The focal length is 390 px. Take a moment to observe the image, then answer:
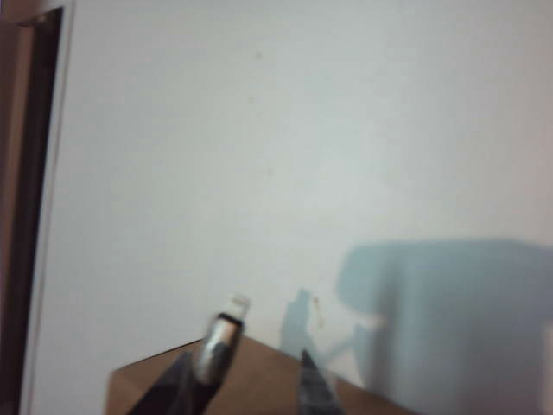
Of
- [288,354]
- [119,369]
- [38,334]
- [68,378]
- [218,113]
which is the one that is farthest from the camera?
[38,334]

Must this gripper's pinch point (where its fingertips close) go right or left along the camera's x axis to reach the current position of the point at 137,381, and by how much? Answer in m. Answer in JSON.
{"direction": "left", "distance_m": 0.044}

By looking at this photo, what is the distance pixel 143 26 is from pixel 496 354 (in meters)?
0.267

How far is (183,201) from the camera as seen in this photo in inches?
8.97

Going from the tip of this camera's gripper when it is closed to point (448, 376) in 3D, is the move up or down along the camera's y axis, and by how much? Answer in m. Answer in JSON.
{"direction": "down", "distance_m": 0.022}

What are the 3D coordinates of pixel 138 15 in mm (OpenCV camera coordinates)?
(-97, -128, 263)

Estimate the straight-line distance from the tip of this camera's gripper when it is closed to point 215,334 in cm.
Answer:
2.7

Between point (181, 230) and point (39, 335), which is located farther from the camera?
point (39, 335)

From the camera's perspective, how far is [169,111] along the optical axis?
239 millimetres

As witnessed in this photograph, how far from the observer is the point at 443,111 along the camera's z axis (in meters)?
0.147

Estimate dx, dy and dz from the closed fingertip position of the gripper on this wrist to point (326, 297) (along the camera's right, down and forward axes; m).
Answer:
(0.028, 0.001, 0.076)

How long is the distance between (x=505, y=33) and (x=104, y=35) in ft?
0.862

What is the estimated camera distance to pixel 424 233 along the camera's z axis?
0.148m

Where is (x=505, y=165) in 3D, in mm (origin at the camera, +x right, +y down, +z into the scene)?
(75, -15, 134)

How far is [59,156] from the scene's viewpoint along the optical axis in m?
0.316

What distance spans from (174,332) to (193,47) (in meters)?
0.166

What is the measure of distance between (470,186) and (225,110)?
0.130m

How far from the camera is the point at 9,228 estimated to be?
0.372 m

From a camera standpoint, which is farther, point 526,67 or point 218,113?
point 218,113

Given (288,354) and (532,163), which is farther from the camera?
(288,354)

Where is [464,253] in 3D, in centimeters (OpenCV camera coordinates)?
(6.4, 1.6, 13.9)

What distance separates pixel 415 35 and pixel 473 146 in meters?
0.051

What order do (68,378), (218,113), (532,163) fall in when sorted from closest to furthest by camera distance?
(532,163) < (218,113) < (68,378)

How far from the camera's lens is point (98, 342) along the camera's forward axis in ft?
0.888

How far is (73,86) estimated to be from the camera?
0.307 metres

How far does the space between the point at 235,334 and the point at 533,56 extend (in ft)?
0.436

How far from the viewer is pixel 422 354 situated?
0.146m
